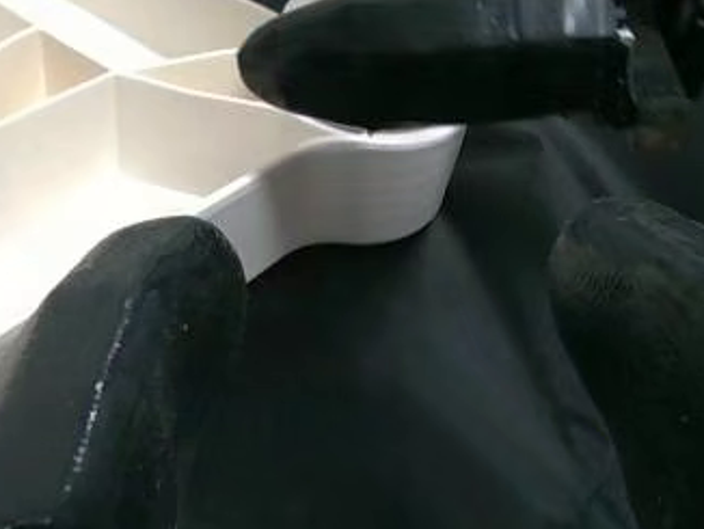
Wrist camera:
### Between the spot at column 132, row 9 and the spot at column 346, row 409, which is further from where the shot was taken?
spot at column 132, row 9

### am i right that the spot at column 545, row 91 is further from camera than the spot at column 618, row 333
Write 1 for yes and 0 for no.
1

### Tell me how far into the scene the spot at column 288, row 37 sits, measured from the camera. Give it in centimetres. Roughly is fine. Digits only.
14

